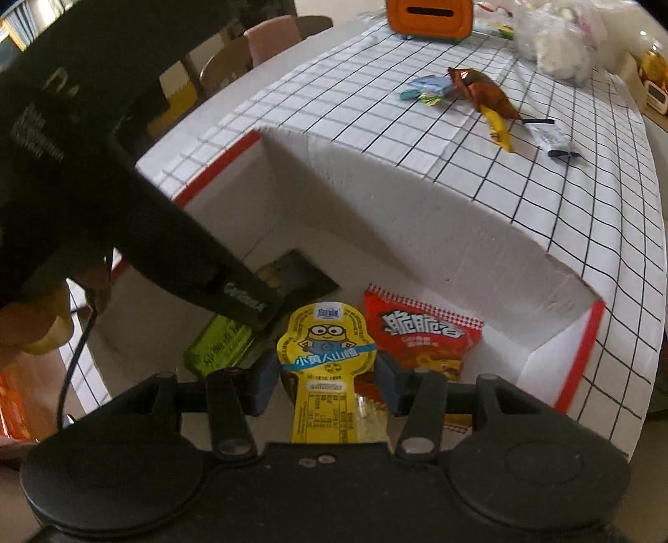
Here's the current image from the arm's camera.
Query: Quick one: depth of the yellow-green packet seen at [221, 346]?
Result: roughly 24.0 centimetres
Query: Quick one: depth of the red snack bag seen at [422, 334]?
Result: roughly 20.1 centimetres
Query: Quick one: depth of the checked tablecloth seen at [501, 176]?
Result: roughly 30.4 centimetres
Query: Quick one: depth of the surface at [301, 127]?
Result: roughly 39.1 centimetres
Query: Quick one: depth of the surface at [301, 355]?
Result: roughly 13.8 centimetres
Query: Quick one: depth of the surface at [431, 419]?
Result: roughly 6.6 centimetres
